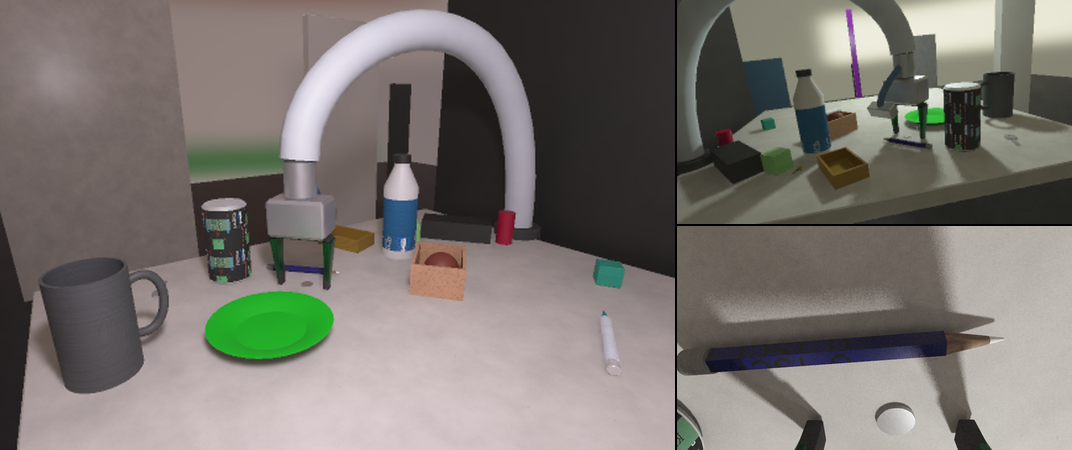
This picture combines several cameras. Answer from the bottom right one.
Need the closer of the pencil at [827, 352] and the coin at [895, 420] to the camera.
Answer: The pencil
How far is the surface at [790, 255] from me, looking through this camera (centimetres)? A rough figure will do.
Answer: About 7 cm
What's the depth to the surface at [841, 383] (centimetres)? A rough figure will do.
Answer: About 9 cm
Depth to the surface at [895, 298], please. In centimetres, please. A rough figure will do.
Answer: About 8 cm
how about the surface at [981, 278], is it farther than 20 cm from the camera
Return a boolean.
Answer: False
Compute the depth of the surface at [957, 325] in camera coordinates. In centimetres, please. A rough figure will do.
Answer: About 8 cm
